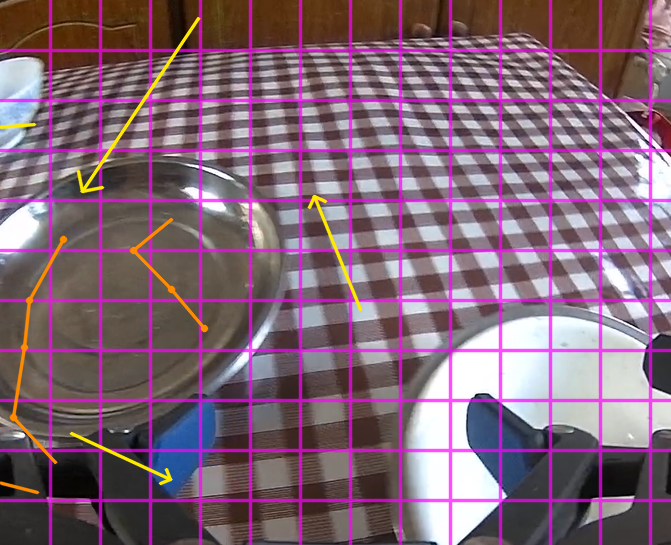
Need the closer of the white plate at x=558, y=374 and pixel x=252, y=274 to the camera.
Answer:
the white plate at x=558, y=374
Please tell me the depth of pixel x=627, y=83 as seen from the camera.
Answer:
79.6 cm
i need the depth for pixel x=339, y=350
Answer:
27.2 cm
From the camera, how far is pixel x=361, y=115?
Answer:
45.3 cm
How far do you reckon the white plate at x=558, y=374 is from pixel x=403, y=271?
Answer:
13.6 cm
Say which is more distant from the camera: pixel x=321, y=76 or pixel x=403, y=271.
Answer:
pixel x=321, y=76
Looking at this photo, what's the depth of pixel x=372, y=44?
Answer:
61.3 cm
